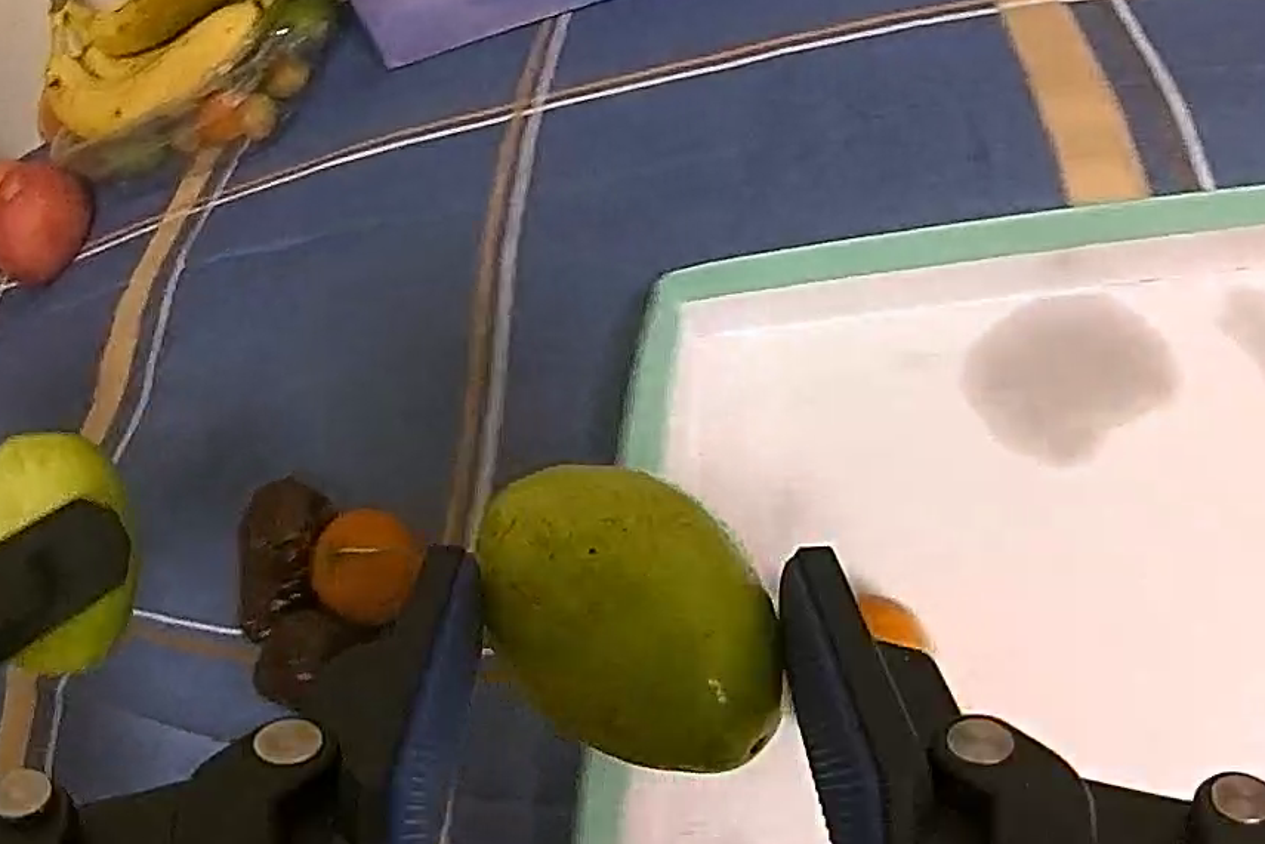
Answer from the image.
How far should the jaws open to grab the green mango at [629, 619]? 1.4 in
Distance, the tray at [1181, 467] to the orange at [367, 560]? 8.9 in
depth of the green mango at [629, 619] 4.4 in
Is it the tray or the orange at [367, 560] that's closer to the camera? The tray
